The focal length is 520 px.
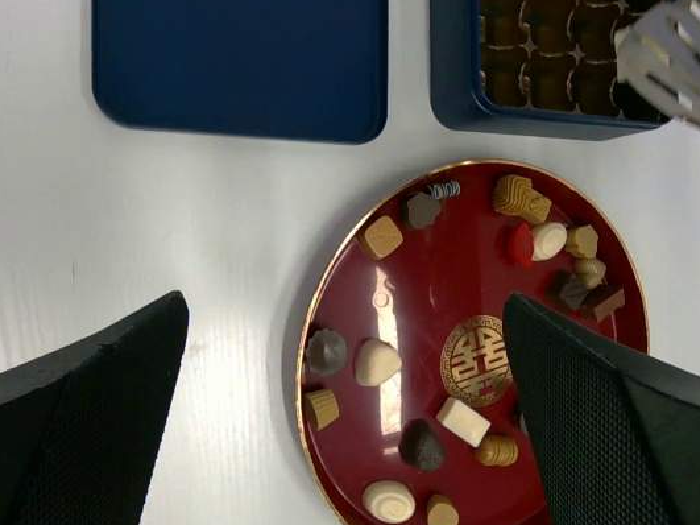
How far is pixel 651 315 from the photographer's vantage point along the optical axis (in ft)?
1.52

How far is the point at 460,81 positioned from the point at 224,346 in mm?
234

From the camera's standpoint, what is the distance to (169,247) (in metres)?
0.32

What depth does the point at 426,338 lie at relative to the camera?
38.0 cm

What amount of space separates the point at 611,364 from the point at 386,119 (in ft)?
0.99

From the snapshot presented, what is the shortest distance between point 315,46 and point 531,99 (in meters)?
0.16

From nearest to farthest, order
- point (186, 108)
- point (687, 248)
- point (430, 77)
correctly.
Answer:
point (186, 108) < point (430, 77) < point (687, 248)

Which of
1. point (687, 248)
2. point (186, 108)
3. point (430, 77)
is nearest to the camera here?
point (186, 108)

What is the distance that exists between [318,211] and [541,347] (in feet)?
0.81

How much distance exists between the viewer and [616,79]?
0.38 metres

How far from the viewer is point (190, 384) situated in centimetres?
32.9

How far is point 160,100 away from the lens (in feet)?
1.04

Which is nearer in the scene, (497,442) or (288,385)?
(288,385)

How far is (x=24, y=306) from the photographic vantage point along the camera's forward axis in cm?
29.6

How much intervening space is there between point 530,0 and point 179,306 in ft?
1.09

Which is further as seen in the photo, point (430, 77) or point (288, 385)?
point (430, 77)

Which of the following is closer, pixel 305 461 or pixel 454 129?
pixel 305 461

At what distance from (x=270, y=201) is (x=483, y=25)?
18.4cm

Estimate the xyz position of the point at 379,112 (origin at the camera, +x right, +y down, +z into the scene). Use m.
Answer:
(0.021, -0.106, 0.362)

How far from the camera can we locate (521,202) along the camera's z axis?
0.38 m

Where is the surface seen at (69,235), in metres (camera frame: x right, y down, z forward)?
(-0.164, -0.016, 0.303)

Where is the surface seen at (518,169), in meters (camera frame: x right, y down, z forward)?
(0.125, -0.069, 0.379)

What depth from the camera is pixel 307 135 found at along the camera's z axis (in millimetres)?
348
